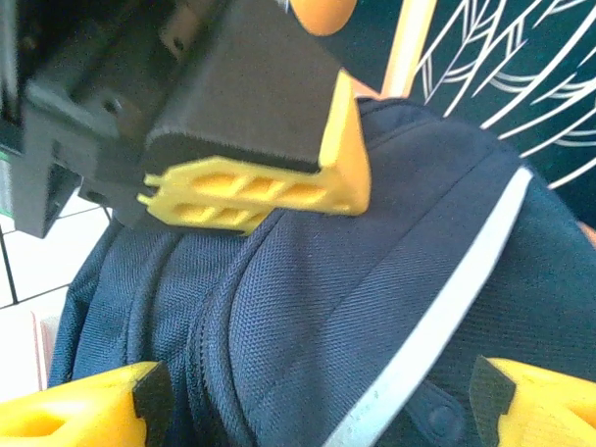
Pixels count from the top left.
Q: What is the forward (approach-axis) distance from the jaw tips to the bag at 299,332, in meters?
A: Roughly 0.009 m.
